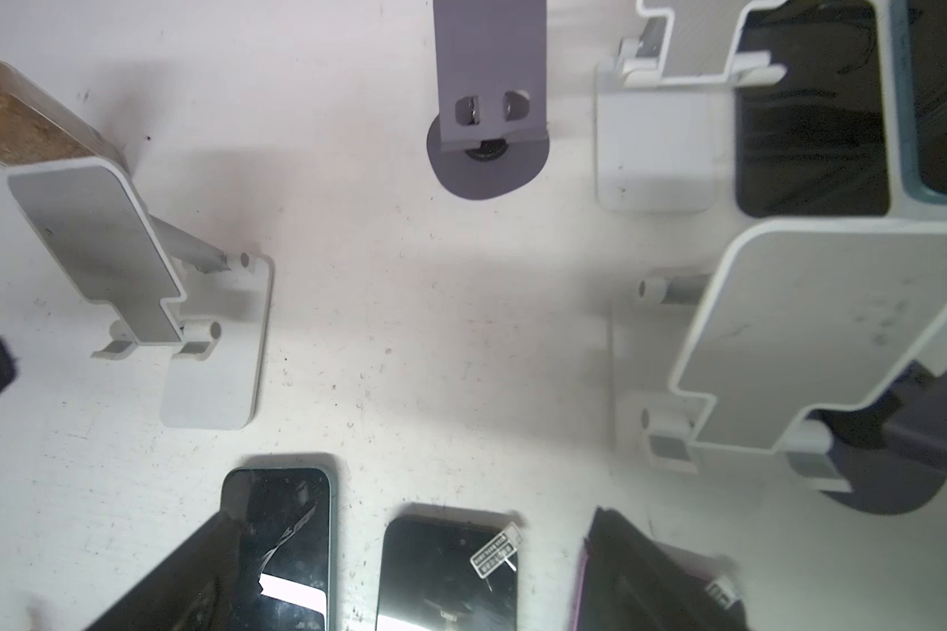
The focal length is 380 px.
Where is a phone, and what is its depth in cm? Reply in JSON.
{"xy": [443, 610], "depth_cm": 19.9}
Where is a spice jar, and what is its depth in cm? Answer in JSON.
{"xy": [5, 120], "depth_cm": 24.5}
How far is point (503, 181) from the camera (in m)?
0.26
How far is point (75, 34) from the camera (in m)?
0.39
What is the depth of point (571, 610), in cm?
19.2
